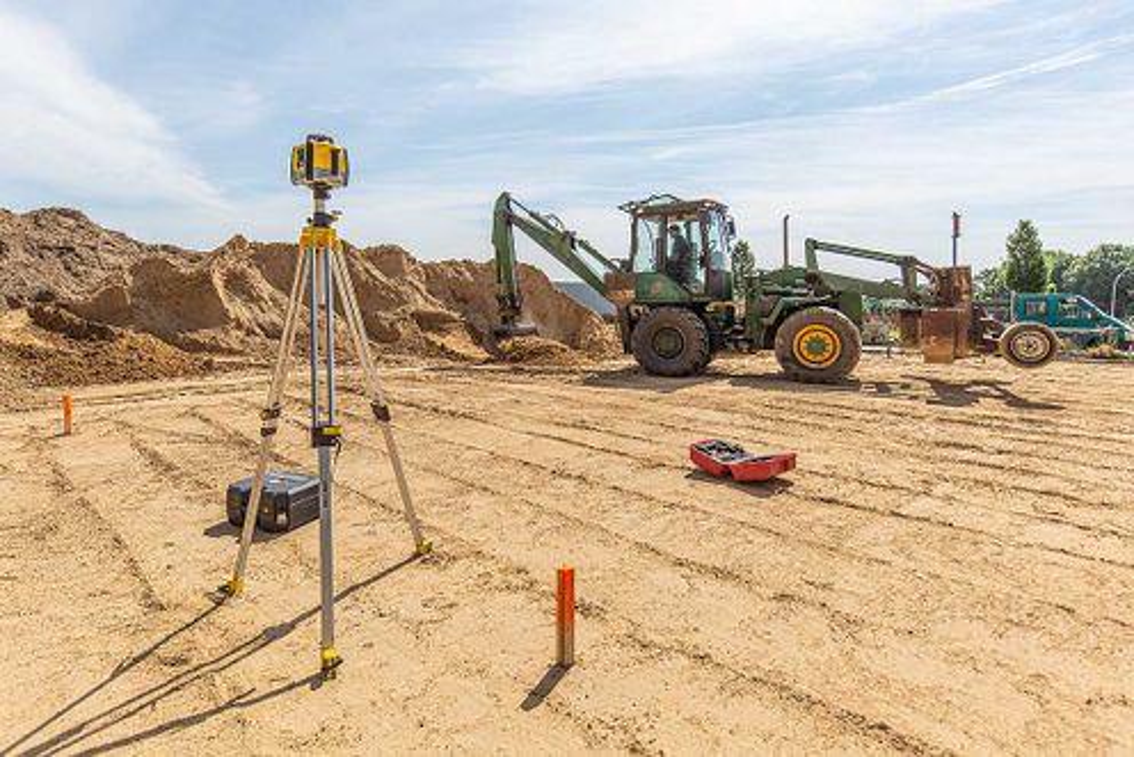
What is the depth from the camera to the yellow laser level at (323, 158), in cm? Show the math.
Edge pixels: (289, 161), (349, 161)
True span across the line of sight ~ 30.1 cm
Span in the image = 349 - 289 = 60 px
Focal length ~ 760 px
Depth = focal length * true span / span in the image = 760 * 30.1 / 60 = 381.3 cm
